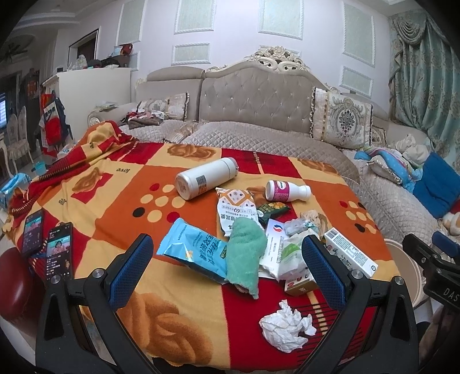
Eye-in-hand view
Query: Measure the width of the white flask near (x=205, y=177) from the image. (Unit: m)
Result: Looks like 0.060 m.
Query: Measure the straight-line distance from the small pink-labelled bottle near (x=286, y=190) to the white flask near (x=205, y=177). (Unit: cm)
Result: I'd say 18.7 cm.
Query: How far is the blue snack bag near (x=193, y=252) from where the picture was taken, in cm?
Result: Maybe 21.0 cm.
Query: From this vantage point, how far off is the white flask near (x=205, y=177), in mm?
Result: Estimated at 395 mm.
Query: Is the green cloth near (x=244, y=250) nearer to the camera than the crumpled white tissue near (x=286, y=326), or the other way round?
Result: The crumpled white tissue is nearer.
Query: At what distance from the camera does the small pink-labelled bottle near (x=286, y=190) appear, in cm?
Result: I'd estimate 39.3 cm.
